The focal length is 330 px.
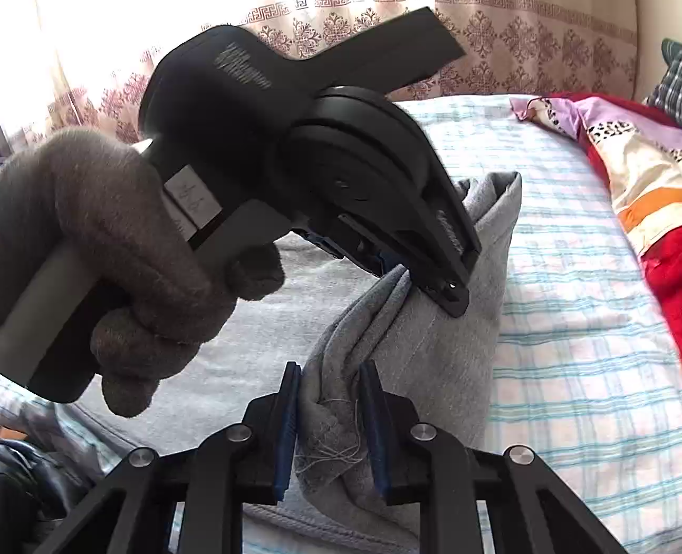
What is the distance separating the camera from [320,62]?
3.05 inches

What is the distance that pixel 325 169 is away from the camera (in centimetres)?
8.3

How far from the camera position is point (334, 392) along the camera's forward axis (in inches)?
4.57

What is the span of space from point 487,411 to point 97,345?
0.183 m

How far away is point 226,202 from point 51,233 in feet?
0.183

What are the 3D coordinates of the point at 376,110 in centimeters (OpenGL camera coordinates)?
(0.9, 4.2, -7.3)

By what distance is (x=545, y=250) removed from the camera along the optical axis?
0.272 metres

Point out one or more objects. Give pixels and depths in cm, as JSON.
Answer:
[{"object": "patterned curtain", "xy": [491, 41], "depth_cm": 66.3}]

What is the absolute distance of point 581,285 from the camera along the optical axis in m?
0.230

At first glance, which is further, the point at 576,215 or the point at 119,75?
the point at 119,75

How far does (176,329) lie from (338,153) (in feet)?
0.221

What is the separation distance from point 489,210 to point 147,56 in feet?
3.823

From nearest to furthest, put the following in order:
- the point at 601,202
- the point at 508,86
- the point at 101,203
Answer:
the point at 101,203 < the point at 601,202 < the point at 508,86

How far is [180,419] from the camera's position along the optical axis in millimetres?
195

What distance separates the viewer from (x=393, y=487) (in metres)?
0.061

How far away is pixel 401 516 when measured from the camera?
0.108m

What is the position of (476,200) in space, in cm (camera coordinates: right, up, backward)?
(8.7, 4.9, -19.1)

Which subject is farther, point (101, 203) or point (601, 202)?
point (601, 202)
